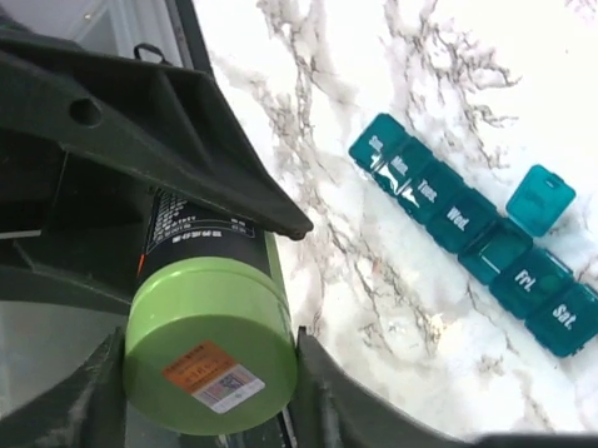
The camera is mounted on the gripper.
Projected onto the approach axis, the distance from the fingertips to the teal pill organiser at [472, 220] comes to 147 mm.
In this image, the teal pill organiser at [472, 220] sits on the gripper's right.
